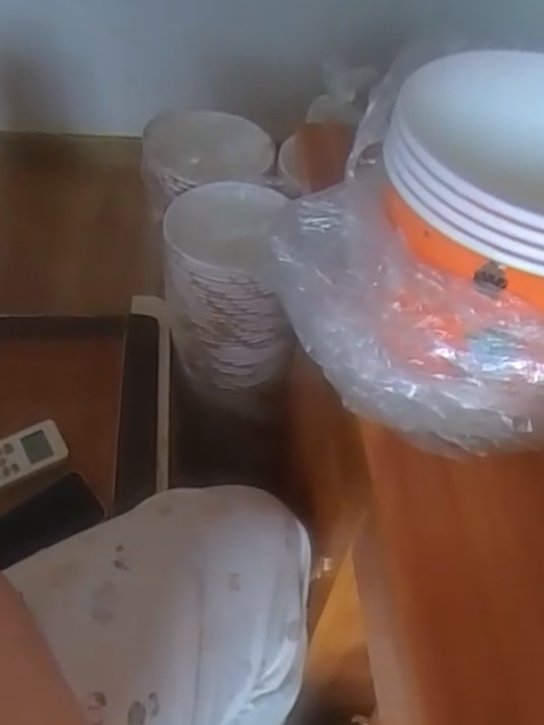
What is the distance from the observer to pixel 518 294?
12.12 inches

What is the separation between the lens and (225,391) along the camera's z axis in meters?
0.936

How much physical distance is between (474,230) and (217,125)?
701 mm

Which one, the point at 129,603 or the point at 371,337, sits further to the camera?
the point at 129,603

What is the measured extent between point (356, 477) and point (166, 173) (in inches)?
19.28

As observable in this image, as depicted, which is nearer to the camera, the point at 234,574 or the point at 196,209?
the point at 234,574

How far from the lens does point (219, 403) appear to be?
0.955 metres

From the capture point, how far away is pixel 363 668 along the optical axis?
759 millimetres

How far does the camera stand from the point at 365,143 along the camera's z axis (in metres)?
0.355

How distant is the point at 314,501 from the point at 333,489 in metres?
0.040

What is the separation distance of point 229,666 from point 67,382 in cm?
39.8

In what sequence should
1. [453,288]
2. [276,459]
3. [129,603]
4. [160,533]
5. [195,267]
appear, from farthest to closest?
[276,459]
[195,267]
[160,533]
[129,603]
[453,288]

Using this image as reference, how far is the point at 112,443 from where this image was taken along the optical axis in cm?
76.3

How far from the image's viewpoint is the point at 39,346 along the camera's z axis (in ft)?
2.762

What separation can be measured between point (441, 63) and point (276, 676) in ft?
1.645

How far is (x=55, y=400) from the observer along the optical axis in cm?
78.0

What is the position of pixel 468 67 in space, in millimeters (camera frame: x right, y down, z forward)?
(105, -158, 364)

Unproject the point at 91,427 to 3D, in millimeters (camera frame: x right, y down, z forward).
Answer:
(-207, 74, 765)

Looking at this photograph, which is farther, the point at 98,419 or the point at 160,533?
the point at 98,419

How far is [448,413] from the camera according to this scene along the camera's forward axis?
35.5 cm

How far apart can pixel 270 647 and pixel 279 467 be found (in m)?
0.433

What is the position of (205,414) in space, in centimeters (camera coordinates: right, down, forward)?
(-9.7, 7.6, 97.7)

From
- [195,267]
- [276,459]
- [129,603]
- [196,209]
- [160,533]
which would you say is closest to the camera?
[129,603]
